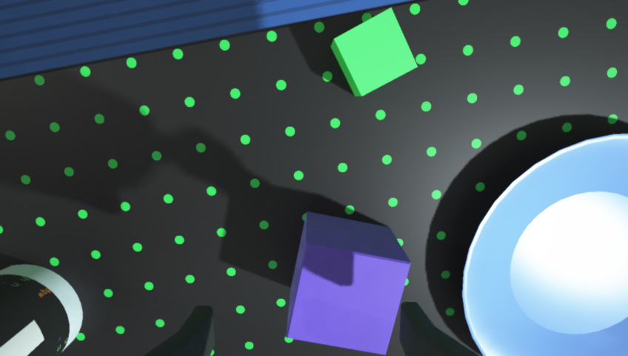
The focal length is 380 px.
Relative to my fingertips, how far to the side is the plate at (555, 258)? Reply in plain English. That's 16.9 centimetres right.
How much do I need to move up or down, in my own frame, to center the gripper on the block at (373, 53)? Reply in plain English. Estimate: 12.4 centimetres up.
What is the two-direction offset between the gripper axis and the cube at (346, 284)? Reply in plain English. Just 2.1 centimetres right and 0.4 centimetres up.
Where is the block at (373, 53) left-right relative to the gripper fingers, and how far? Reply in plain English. Roughly 3.6 centimetres right.
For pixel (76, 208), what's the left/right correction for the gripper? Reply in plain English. Roughly 15.2 centimetres left.
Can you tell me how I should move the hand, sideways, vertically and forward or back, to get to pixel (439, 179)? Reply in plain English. Move the gripper 8.8 centimetres right, 4.9 centimetres up and 8.7 centimetres forward.
